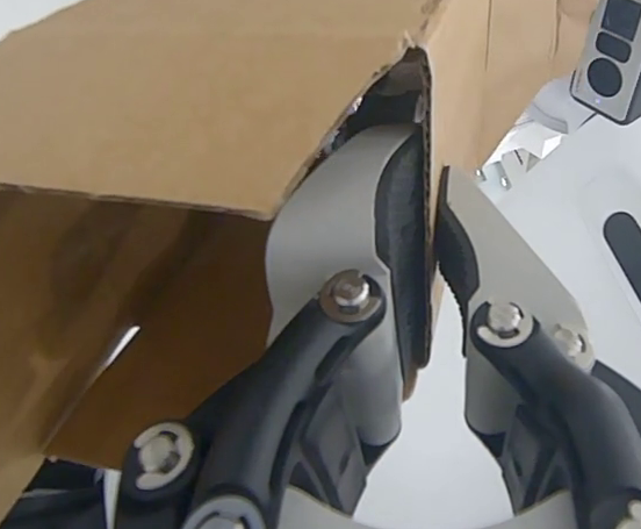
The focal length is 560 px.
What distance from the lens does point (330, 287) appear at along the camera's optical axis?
0.304ft

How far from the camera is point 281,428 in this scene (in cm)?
7.8

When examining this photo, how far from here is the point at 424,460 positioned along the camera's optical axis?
1.300 feet

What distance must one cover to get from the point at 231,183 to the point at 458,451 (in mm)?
345

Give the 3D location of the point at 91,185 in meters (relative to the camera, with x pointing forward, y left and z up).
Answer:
(0.097, 0.037, 0.013)

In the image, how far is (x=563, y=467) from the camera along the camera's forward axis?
7.0 centimetres

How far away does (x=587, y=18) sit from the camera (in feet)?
0.68

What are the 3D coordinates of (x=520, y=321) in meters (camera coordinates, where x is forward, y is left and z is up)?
(0.085, -0.031, -0.009)

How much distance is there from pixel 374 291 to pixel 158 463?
0.04 metres

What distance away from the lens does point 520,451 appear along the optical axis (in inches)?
3.25

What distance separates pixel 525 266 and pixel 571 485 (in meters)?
0.04

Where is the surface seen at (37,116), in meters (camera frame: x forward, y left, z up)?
(0.116, 0.055, 0.029)

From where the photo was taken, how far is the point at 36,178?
101 mm

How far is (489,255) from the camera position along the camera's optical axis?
0.330ft

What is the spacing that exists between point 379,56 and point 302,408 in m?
0.07

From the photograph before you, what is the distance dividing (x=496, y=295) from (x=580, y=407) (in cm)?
2.4

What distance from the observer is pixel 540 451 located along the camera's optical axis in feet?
0.25
